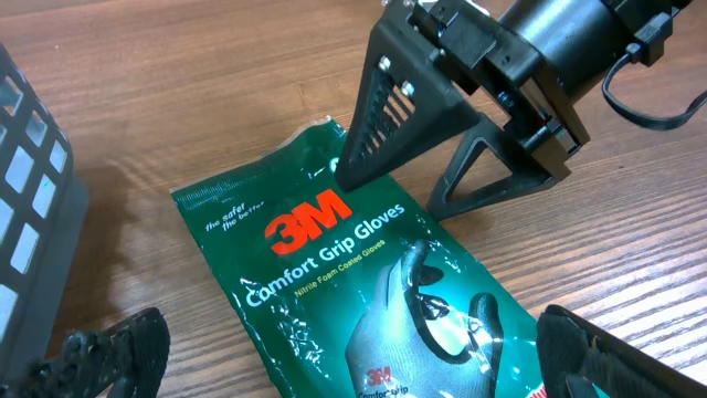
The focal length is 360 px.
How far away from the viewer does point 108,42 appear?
42.4 cm

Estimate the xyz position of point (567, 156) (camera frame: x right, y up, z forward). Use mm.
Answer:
(118, 24, 199)

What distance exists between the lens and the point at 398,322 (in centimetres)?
19.9

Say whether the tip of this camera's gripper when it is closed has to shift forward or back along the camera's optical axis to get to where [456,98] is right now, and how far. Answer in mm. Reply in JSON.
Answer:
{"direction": "forward", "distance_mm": 41}

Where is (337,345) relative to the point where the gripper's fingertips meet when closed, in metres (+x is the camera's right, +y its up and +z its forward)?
(-0.009, -0.046, 0.099)

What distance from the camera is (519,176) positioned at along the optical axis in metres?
0.221

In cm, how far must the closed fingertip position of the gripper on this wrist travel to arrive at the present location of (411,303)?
11.6

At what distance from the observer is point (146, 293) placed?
22.8 centimetres

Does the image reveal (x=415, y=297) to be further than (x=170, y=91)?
No

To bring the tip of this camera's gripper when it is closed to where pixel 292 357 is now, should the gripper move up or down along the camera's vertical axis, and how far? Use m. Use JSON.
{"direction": "down", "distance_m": 0.052}

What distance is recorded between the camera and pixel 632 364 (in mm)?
66

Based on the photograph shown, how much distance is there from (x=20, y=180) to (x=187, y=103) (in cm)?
17.7

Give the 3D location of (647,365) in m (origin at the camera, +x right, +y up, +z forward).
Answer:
(0.054, -0.031, 0.066)

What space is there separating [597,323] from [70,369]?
0.807 ft

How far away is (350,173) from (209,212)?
121mm

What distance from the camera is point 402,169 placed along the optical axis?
0.939 feet

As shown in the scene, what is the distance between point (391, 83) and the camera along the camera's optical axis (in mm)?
172

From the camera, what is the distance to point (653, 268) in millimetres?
229

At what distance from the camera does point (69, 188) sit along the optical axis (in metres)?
0.242

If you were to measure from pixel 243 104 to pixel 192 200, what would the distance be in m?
0.124

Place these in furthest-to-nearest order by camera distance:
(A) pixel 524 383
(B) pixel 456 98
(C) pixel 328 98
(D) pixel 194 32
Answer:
(D) pixel 194 32, (C) pixel 328 98, (A) pixel 524 383, (B) pixel 456 98

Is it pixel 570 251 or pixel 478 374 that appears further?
pixel 570 251

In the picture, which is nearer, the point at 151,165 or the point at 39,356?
the point at 39,356

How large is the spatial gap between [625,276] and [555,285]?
47 millimetres

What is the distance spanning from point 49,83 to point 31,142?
0.236 m

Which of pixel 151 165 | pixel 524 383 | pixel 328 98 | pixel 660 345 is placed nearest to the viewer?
pixel 524 383

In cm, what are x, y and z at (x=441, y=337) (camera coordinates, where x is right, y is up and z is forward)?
(4.6, -7.4, 19.1)
